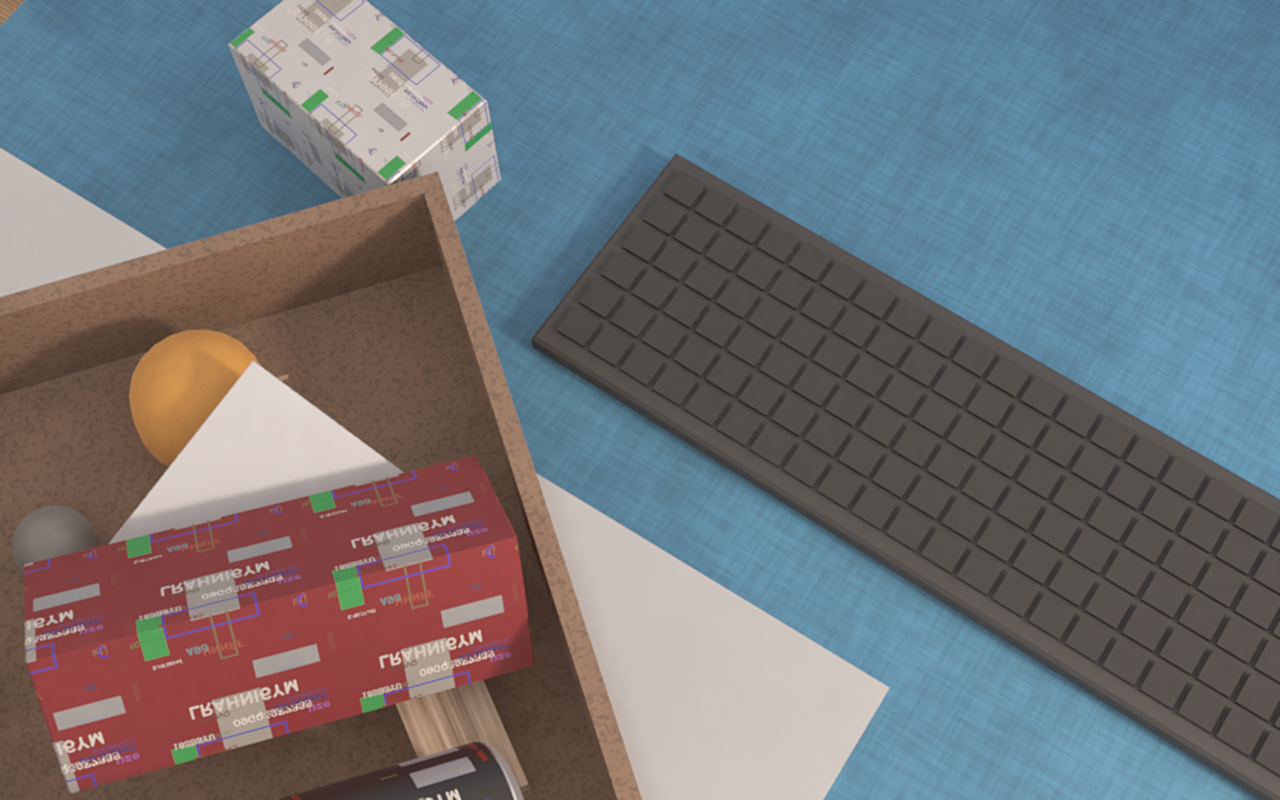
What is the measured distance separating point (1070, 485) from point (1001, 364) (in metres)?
0.069

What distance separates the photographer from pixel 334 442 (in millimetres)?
755

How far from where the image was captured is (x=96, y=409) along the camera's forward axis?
0.827 meters

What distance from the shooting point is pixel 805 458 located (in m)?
0.798

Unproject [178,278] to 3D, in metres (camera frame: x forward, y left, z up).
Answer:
(0.788, 0.218, 0.058)

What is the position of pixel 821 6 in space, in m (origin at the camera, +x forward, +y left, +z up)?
(0.924, -0.101, 0.218)

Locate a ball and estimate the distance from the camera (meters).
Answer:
[51, 535], 0.763 meters

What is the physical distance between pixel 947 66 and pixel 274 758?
502 mm

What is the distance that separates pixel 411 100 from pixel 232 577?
0.259 metres

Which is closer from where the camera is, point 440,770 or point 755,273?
point 440,770

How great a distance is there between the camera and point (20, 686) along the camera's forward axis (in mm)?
772

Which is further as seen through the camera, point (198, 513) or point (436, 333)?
point (436, 333)

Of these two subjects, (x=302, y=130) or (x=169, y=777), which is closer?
(x=169, y=777)

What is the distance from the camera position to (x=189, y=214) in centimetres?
87.7

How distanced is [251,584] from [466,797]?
0.407 ft

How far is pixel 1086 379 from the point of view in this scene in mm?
831

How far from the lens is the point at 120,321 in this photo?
0.806m

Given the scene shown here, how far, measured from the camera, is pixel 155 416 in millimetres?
759
